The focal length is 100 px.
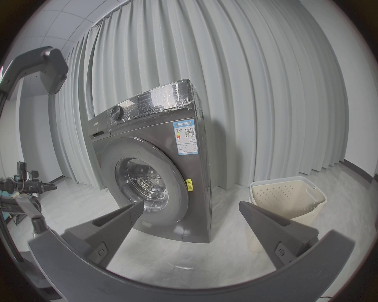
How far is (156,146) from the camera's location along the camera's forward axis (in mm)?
355

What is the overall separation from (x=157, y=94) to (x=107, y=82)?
3.771ft

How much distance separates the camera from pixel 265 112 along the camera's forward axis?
713mm

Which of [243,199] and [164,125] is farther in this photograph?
[243,199]

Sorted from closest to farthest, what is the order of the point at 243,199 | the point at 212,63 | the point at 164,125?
the point at 164,125 < the point at 212,63 < the point at 243,199

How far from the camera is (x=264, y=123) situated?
2.446ft

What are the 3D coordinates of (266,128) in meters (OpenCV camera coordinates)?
(0.676, -0.197, 0.752)

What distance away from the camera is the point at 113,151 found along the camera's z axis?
399 millimetres

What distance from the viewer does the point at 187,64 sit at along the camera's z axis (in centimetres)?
68.6

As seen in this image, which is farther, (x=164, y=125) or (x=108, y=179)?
(x=108, y=179)

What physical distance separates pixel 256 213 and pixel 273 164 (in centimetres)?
107.9

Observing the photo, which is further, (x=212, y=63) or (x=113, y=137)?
(x=212, y=63)

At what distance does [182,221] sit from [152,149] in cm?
38.8

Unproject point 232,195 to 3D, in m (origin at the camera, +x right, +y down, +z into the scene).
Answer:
(0.411, 0.426, 0.883)

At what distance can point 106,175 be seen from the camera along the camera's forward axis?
0.435m

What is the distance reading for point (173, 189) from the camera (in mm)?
387

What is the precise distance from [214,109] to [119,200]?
94.7 centimetres

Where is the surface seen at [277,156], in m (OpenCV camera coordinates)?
(0.856, 0.053, 0.798)

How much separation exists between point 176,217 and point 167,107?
482mm

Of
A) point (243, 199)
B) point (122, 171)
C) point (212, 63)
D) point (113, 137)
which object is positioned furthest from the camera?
point (243, 199)

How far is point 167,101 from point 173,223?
22.33 inches

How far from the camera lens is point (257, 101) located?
70.8cm

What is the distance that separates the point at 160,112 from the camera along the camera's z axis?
0.306 metres
